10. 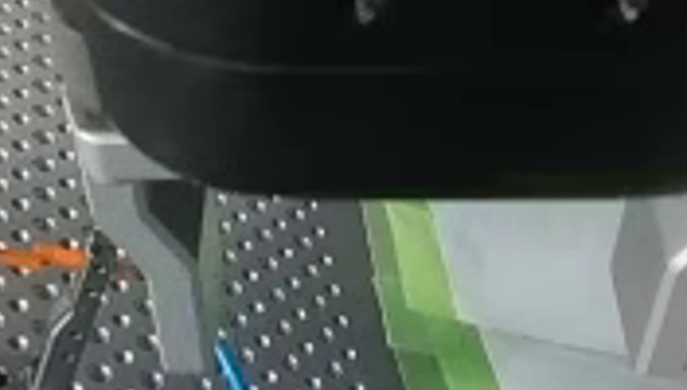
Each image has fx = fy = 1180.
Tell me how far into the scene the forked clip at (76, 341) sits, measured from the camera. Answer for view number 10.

approx. 0.254 metres

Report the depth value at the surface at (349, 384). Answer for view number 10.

approx. 0.490 metres

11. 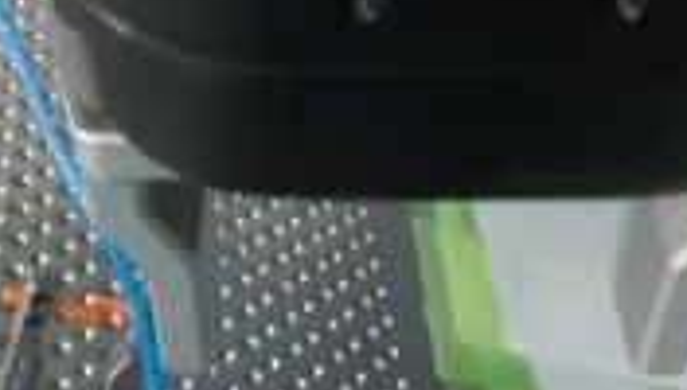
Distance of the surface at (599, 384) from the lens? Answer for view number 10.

approx. 0.562 metres

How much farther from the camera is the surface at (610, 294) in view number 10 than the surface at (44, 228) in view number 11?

0.118 metres

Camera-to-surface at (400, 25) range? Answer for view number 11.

approx. 0.084 metres

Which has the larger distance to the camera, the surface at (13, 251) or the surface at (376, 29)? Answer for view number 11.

the surface at (13, 251)

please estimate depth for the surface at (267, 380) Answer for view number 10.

approx. 0.475 metres

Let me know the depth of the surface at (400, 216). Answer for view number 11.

approx. 0.621 metres

